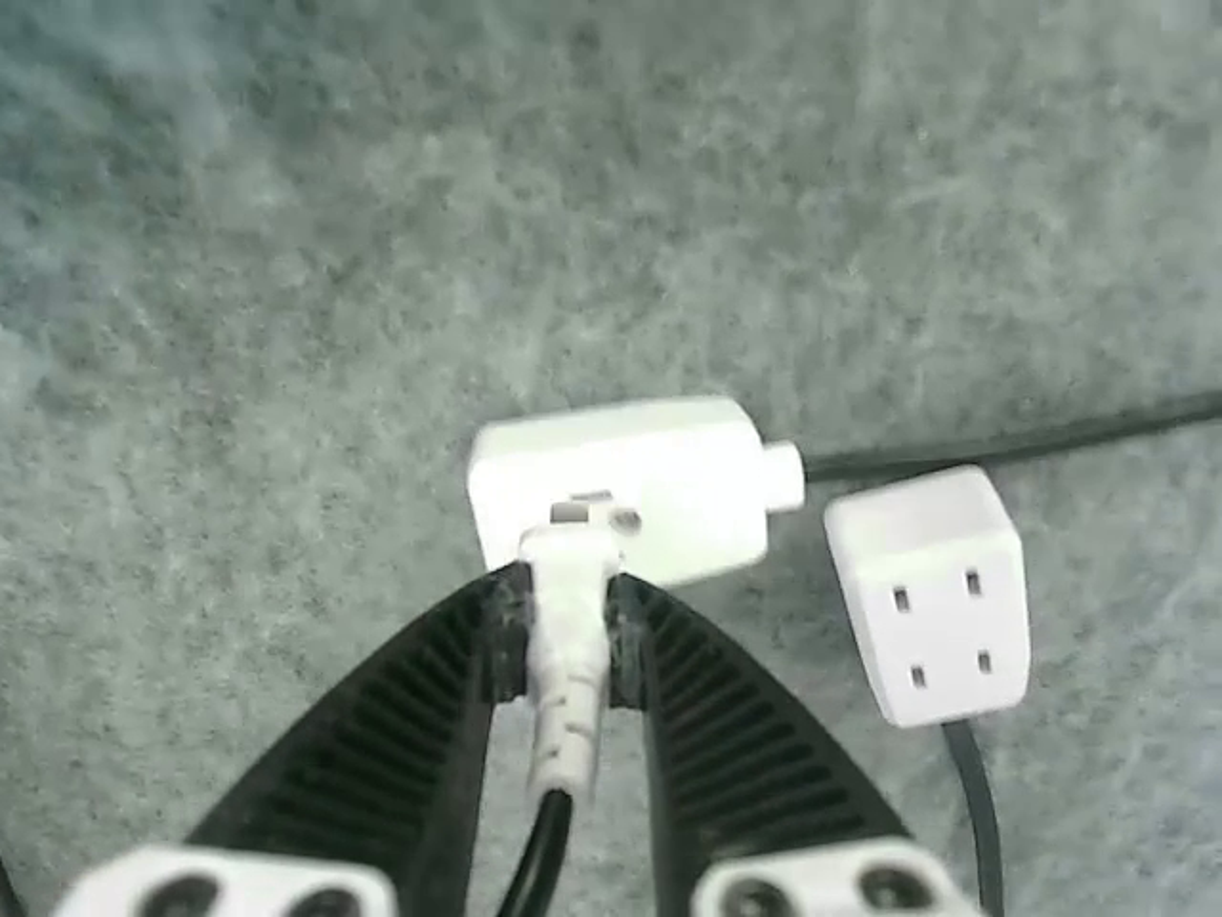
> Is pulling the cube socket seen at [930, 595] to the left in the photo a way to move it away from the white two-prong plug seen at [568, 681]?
no
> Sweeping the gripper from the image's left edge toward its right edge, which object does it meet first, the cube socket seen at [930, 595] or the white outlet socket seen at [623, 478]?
the white outlet socket
